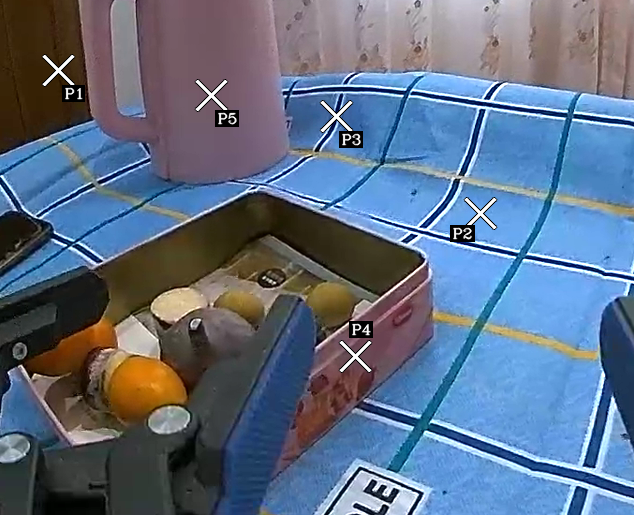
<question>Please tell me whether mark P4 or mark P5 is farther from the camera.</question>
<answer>mark P5</answer>
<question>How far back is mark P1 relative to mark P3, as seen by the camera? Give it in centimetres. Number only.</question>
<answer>51.6</answer>
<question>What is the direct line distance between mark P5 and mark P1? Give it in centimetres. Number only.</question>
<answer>78.1</answer>
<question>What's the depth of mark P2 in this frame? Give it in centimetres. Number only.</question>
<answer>41.3</answer>
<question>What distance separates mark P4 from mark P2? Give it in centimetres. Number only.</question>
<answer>19.8</answer>
